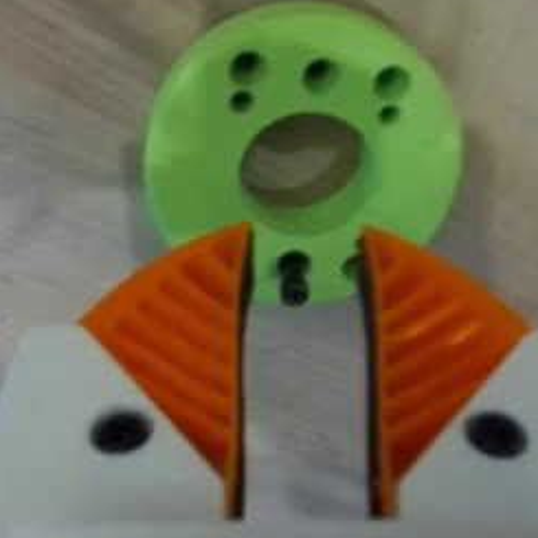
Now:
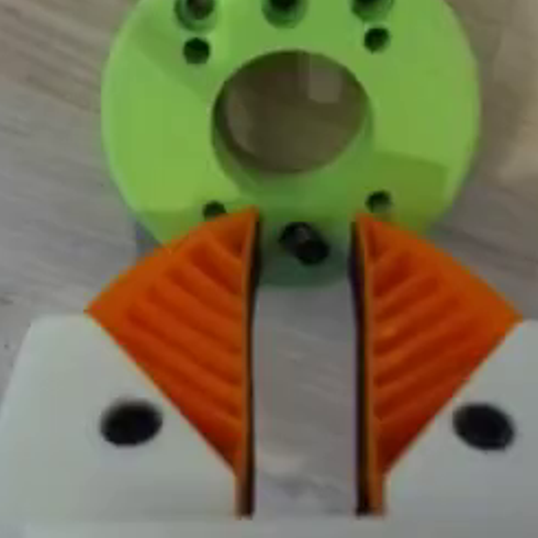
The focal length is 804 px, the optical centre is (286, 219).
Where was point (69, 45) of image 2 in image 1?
[100, 60]
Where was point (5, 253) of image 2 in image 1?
[14, 237]
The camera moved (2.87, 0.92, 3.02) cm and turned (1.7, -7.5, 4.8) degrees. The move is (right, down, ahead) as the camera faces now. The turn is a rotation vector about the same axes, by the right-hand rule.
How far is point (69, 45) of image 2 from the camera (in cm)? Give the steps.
Match in image 1: (100, 60)
Lens distortion: small
Without the rotation = (100, 60) rotated by (-1.7, 7.5, -4.8) degrees = (198, 99)
Shift in x = 198 - 69 = 129 px
Pixels from centre = 198 - 286 = -88 px
Depth = (focal length · move right - pixels from centre · move ahead) / shift = (804 · 2.87 - (-88) · 3.02) / 129 = (2307.48 - (-265.76)) / 129 = 2573.24 / 129 = 19.9 cm
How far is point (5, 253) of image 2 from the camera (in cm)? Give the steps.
Match in image 1: (14, 237)
Lens distortion: small
Without the rotation = (14, 237) rotated by (-1.7, 7.5, -4.8) degrees = (130, 278)
Shift in x = 130 - 5 = 125 px
Pixels from centre = 130 - 286 = -156 px
Depth = (focal length · move right - pixels from centre · move ahead) / shift = (804 · 2.87 - (-156) · 3.02) / 125 = (2307.48 - (-471.12)) / 125 = 2778.6 / 125 = 22.2 cm
